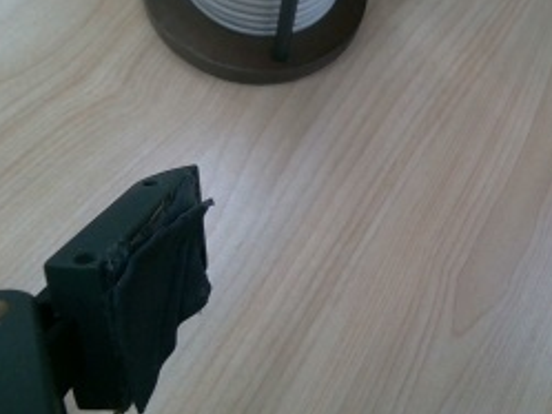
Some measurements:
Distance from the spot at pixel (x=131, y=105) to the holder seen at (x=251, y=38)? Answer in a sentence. The real-world distance between the holder seen at (x=251, y=38) and the spot at pixel (x=131, y=105) is approximately 0.059 m.
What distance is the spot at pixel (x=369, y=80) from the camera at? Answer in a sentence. As far as I can tell, the spot at pixel (x=369, y=80) is 0.227 m from the camera.
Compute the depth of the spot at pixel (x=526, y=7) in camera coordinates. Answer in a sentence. Looking through the camera, the spot at pixel (x=526, y=7) is about 0.248 m away.
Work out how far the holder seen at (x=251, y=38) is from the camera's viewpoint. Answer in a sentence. The distance from the camera to the holder seen at (x=251, y=38) comes out to 0.215 m.
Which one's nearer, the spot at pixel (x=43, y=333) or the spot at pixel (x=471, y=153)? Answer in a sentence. Measured from the camera, the closer of the spot at pixel (x=43, y=333) and the spot at pixel (x=471, y=153) is the spot at pixel (x=43, y=333).
